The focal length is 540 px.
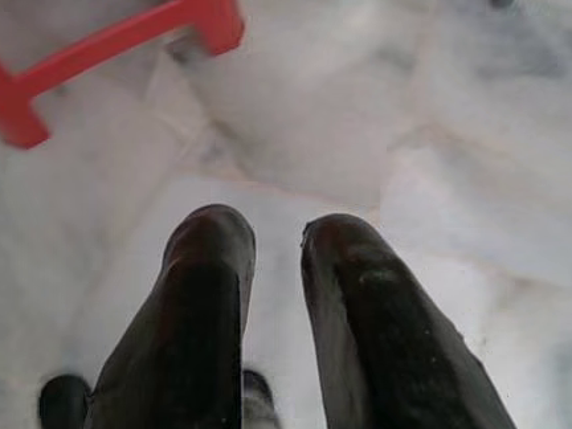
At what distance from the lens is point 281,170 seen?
2.174ft

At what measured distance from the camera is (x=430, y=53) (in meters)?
0.701

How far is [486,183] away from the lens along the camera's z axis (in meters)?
0.681

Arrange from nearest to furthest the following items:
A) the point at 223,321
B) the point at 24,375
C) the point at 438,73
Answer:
the point at 223,321 → the point at 24,375 → the point at 438,73

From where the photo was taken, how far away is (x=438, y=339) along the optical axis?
6.4cm

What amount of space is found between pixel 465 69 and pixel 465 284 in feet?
0.912

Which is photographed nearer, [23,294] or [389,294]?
[389,294]

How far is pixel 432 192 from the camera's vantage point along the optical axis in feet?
2.211

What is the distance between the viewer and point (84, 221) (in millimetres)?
636

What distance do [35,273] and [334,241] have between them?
0.629 meters

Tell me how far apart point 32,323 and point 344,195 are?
41.1 centimetres

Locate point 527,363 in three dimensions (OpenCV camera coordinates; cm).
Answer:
(28.8, 17.9, 65.6)

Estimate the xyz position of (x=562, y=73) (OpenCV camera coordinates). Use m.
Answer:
(0.363, -0.186, 0.714)

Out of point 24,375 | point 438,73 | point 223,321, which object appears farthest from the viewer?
point 438,73

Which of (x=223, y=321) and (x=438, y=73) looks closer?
(x=223, y=321)

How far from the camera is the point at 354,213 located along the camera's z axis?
66.1 centimetres

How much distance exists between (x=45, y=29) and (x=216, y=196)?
34.1 cm

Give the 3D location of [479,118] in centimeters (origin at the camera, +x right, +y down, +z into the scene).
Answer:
(24.7, -12.4, 69.2)

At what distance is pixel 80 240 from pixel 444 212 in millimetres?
453

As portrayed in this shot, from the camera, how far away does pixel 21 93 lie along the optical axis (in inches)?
21.44

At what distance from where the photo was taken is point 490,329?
65.8 centimetres

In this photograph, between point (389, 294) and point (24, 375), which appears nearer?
point (389, 294)

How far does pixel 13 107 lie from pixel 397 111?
0.462m
